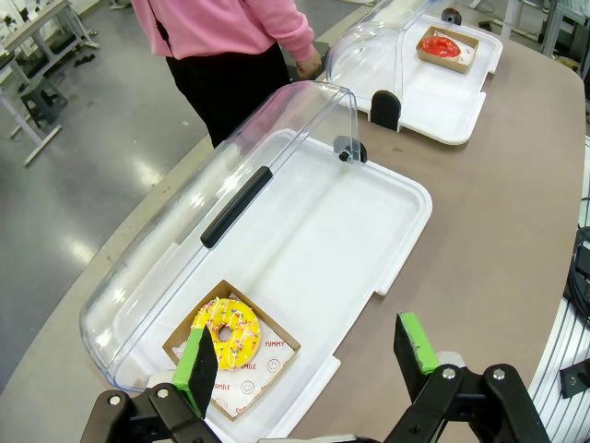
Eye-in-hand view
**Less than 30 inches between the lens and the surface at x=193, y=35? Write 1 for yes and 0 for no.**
1

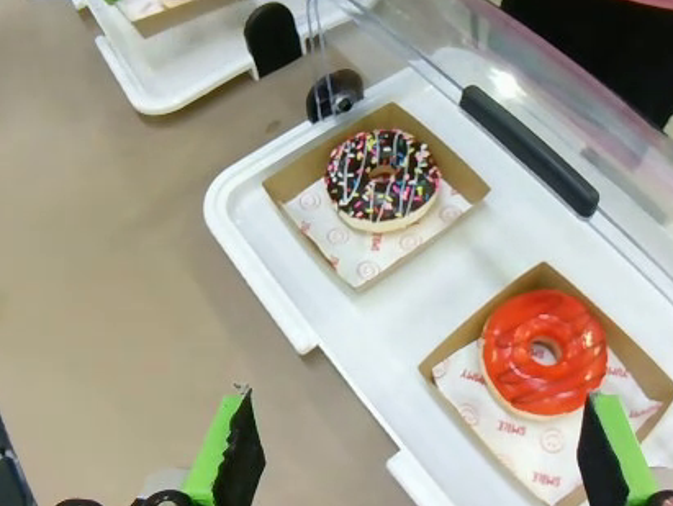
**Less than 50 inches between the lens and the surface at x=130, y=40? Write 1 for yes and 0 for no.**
1

